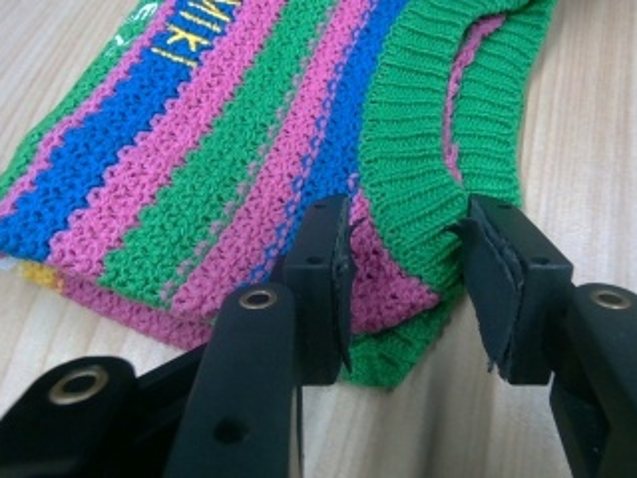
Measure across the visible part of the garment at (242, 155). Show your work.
Actual size ≈ 13.0 cm
Endpoints: (39, 121), (520, 203)
Size in pixels = √((520 - 39)² + (203 - 121)²) = 488 px
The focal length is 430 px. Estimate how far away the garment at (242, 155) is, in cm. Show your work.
Depth = focal length × actual size / size in pixels = 430 × 13.0 / 488 = 11.5 cm
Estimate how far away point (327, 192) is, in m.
0.106
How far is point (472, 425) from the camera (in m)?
0.098
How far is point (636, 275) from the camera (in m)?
0.109
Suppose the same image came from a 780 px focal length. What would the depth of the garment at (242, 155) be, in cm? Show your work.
Depth = focal length × actual size / size in pixels = 780 × 13.0 / 488 = 20.8 cm
